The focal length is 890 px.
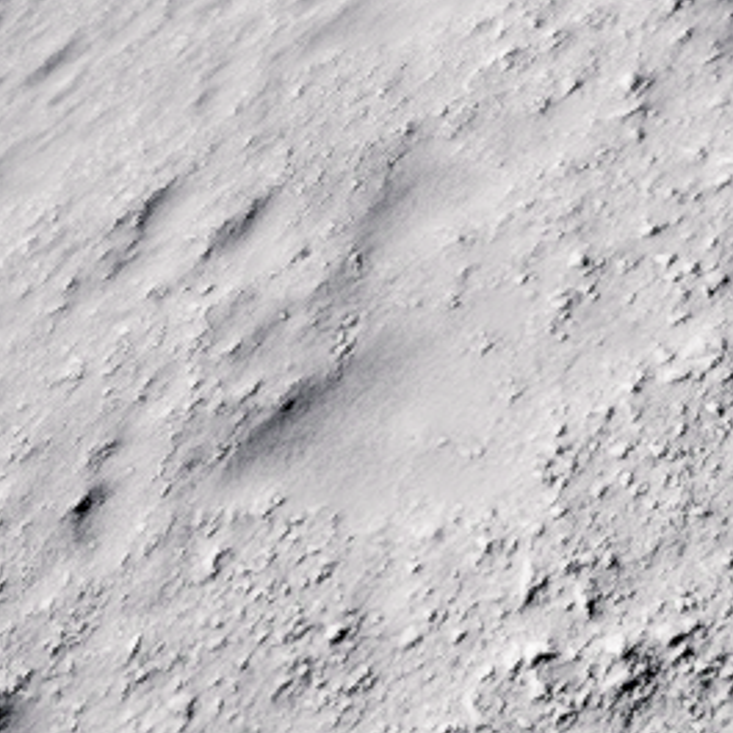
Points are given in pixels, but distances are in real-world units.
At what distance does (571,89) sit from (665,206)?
4.23 ft

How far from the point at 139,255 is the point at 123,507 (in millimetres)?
2404

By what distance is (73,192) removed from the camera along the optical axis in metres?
7.81

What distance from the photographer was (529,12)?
647 cm

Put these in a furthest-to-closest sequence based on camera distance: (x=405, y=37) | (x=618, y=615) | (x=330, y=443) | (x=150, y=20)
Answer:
(x=150, y=20) > (x=405, y=37) > (x=330, y=443) > (x=618, y=615)

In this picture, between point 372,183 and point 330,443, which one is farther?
point 372,183

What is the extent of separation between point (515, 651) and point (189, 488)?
6.88 ft

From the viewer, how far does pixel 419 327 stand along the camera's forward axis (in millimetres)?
4963

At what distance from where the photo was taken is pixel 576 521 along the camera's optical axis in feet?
12.4

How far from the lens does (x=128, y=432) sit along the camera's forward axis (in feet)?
17.5

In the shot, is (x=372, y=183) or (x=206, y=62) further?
(x=206, y=62)

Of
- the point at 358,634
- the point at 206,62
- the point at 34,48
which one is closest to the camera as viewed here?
the point at 358,634

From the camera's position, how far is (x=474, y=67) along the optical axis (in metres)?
6.36

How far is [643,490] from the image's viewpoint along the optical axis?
3.75 metres

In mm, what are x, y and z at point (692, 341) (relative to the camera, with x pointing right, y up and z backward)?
(1384, 74, -4148)

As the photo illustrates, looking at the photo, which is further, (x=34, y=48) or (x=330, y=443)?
(x=34, y=48)

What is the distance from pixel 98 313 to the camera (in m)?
6.36

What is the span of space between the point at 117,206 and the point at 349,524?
418 cm

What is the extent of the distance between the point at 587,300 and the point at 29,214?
542 centimetres

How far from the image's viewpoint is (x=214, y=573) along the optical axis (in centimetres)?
434

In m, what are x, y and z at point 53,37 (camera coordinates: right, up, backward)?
(-3.74, 3.83, -10.55)

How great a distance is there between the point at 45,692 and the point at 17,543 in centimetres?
114

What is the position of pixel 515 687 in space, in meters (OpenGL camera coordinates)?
(0.56, -1.25, -3.40)
